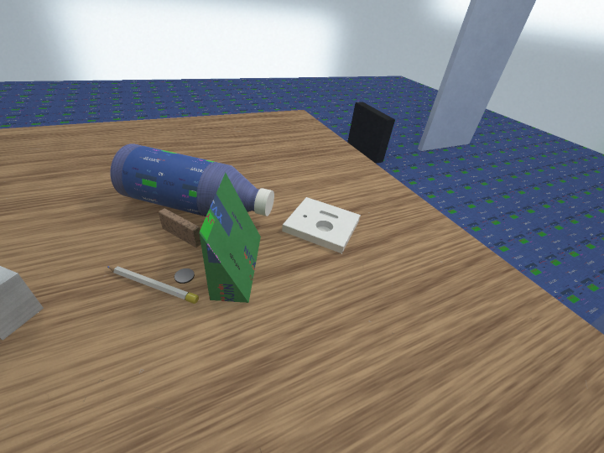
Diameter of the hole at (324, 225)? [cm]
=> roughly 2.1cm
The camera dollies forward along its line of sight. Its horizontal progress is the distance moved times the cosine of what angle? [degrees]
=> roughly 39°
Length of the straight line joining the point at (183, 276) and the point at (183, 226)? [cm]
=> roughly 5.5cm
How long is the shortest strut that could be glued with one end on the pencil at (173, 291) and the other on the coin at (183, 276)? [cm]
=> roughly 0.8cm
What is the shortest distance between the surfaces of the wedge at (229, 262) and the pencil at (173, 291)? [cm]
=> roughly 0.9cm
